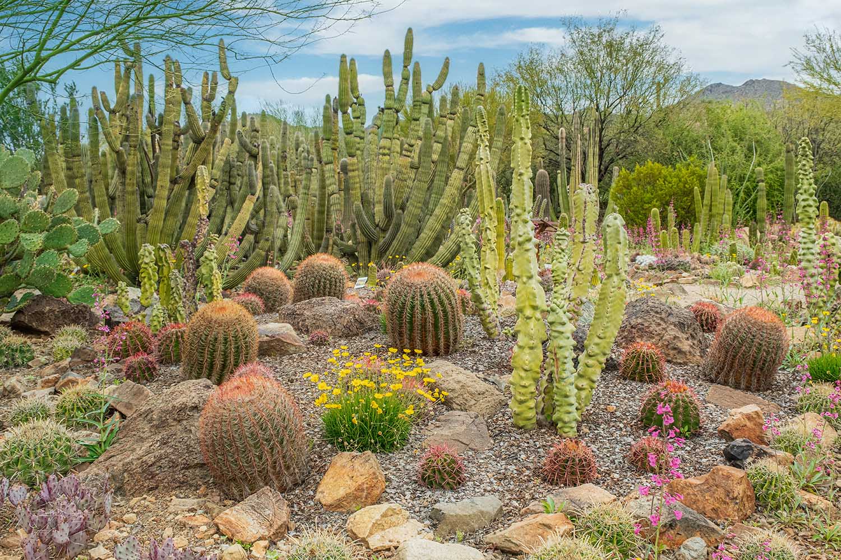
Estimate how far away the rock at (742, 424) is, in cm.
424.6
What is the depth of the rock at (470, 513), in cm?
332.0
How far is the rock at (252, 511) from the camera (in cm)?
328.1
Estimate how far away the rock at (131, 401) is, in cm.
479.7
